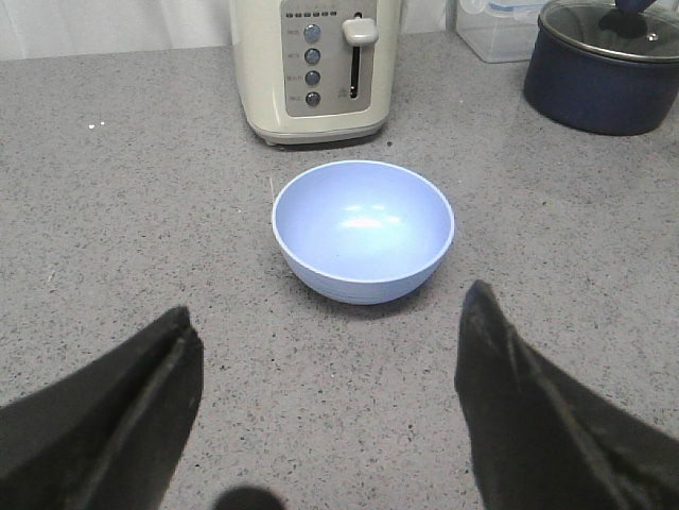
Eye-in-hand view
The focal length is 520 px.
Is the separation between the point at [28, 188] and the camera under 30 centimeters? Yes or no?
no
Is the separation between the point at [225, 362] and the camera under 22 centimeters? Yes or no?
no
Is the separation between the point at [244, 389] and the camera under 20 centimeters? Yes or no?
no
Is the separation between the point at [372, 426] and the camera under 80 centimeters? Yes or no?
yes
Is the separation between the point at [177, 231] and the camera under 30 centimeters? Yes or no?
no
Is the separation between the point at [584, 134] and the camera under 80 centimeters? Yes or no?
yes
